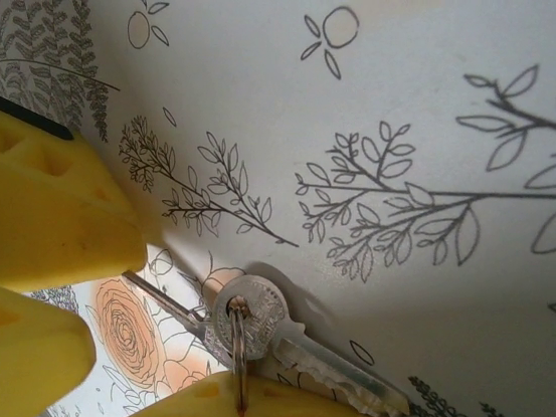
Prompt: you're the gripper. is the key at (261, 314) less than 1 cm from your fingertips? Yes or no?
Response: No

